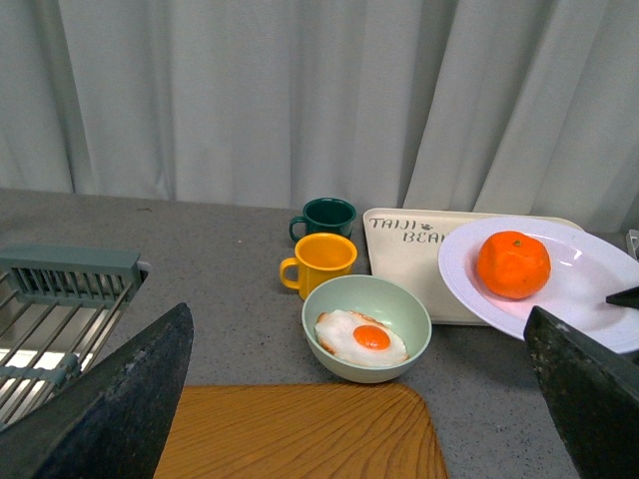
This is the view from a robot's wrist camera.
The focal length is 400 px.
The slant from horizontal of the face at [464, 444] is 0 deg.
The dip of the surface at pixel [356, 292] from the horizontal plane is 63 deg.
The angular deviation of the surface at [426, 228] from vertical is 87 deg.
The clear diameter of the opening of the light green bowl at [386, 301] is 126 millimetres.
